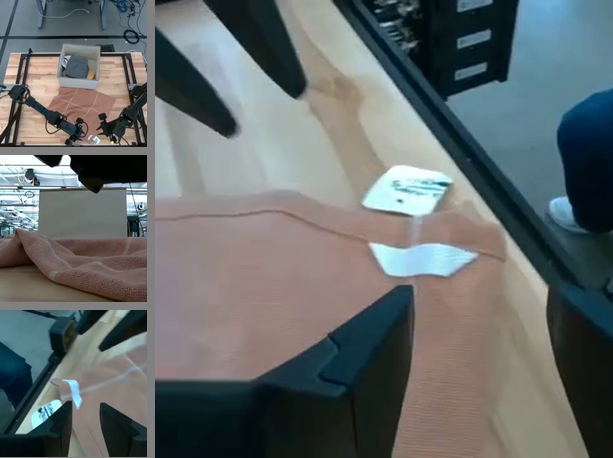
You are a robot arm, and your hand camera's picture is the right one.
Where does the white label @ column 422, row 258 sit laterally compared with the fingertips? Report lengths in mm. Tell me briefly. Estimate: 21 millimetres left.
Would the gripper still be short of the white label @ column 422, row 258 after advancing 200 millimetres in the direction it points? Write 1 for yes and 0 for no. 0
